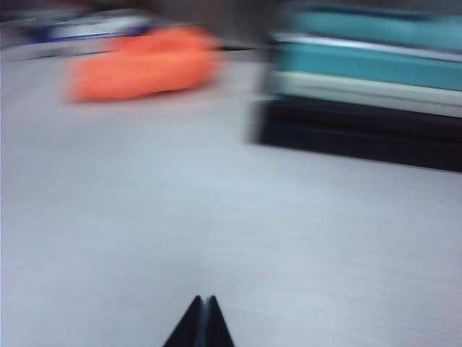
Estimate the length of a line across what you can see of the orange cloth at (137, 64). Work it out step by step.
Physical span ≈ 21.7 cm
Opposite edges: (70, 77), (217, 50)
Apparent span = √((217 − 70)² + (77 − 50)²) = 149 px
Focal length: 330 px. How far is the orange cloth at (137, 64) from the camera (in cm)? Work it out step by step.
Distance from the camera = focal length × physical span ÷ apparent span = 330 × 21.7 ÷ 149 = 48.1 cm
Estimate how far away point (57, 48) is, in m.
0.521
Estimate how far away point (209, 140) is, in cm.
38.0
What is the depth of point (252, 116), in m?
0.422
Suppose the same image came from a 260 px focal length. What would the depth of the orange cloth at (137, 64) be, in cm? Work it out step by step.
Distance from the camera = focal length × physical span ÷ apparent span = 260 × 21.7 ÷ 149 = 37.9 cm
